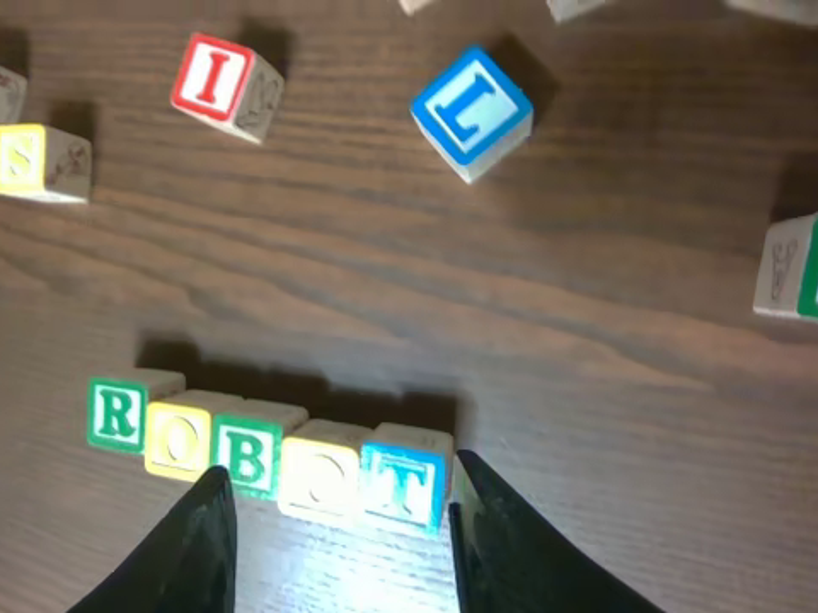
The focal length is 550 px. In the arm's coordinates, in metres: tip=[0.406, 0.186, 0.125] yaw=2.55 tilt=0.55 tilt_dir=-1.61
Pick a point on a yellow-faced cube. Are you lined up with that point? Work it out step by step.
Yellow-faced cube: at (183, 414)
Spot straight below the gripper: (430, 401)
Offset right in the image ≈ -0.094 m
Offset up in the image ≈ -0.005 m
Image right, in the arm's axes = (cos(yaw), sin(yaw)) = (cos(2.55), sin(2.55)) = (-0.830, 0.558)
Image up, in the arm's axes = (-sin(yaw), cos(yaw)) = (-0.558, -0.830)
Move = offset right · image right + offset up · image up = -0.094 · (-0.830, 0.558) + (-0.005) · (-0.558, -0.830) = (0.081, -0.048) m
Target = tip + move = (0.406, 0.186) + (0.081, -0.048) = (0.487, 0.138) m
Length of the move = √(0.081² + (-0.048)²) = 0.094 m
Lined up (within 0.02 m)? 0.094 ≥ 0.02, so no
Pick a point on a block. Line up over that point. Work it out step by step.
Block: at (471, 109)
Spot straight below the gripper: (430, 401)
Offset right in the image ≈ 0.019 m
Offset up in the image ≈ 0.102 m
Image right, in the arm's axes = (cos(yaw), sin(yaw)) = (cos(2.55), sin(2.55)) = (-0.830, 0.558)
Image up, in the arm's axes = (-sin(yaw), cos(yaw)) = (-0.558, -0.830)
Move = offset right · image right + offset up · image up = 0.019 · (-0.830, 0.558) + 0.102 · (-0.558, -0.830) = (-0.073, -0.074) m
Target = tip + move = (0.406, 0.186) + (-0.073, -0.074) = (0.333, 0.112) m
Length of the move = √((-0.073)² + (-0.074)²) = 0.104 m
Lined up before moving (within 0.02 m)? 0.104 ≥ 0.02, so no
